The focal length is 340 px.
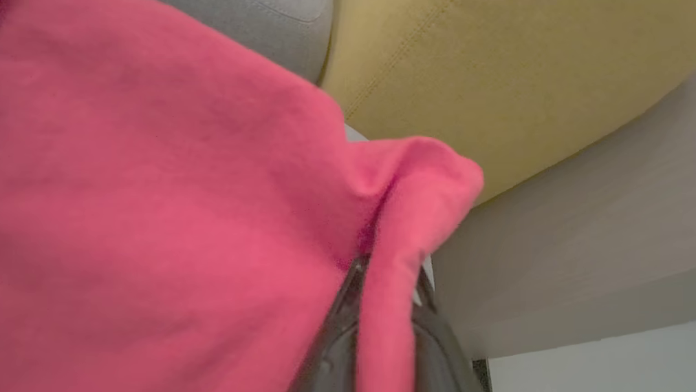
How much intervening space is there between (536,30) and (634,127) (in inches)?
8.15

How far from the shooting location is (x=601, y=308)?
1.301ft

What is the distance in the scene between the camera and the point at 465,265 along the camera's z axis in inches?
21.35

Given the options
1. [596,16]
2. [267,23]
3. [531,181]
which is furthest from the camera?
[531,181]

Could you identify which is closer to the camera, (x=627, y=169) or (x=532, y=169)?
(x=627, y=169)

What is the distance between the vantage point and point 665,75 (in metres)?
0.32

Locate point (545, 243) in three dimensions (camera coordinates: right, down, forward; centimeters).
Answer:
(27.3, 6.5, 44.1)

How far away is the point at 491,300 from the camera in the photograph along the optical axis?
0.49 meters

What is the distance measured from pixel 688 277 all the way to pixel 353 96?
42.7 cm

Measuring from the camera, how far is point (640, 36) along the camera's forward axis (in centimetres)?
29.4

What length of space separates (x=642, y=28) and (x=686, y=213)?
19.6 cm

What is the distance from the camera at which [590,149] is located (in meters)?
0.42

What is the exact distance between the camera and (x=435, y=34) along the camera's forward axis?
13.37 inches

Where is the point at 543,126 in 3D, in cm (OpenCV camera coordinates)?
(22.7, -8.1, 38.3)

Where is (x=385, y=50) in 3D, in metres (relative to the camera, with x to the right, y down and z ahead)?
(0.041, -0.155, 0.381)

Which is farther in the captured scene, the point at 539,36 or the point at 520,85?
the point at 520,85

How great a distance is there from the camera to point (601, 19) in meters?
0.29

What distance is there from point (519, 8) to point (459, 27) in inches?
2.11

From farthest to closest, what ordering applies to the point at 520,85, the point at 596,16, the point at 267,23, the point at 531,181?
the point at 531,181 → the point at 267,23 → the point at 520,85 → the point at 596,16

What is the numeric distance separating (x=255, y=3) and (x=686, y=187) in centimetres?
50.7

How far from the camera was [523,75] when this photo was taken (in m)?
0.34

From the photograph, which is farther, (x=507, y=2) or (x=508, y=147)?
(x=508, y=147)

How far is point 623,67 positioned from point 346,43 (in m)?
0.31
